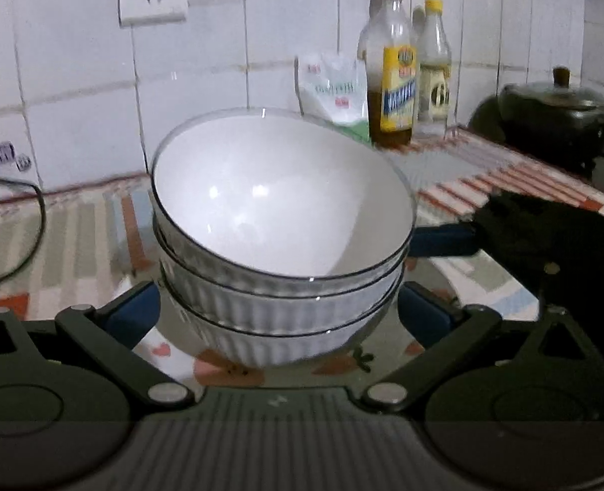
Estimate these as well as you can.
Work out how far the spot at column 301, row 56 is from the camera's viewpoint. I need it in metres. I'd say 0.48 metres.
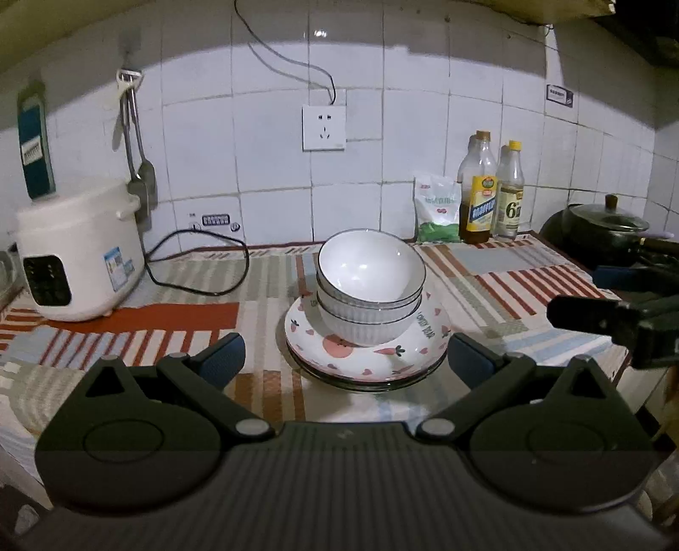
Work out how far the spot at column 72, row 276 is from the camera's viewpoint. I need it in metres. I'd say 0.35 metres.
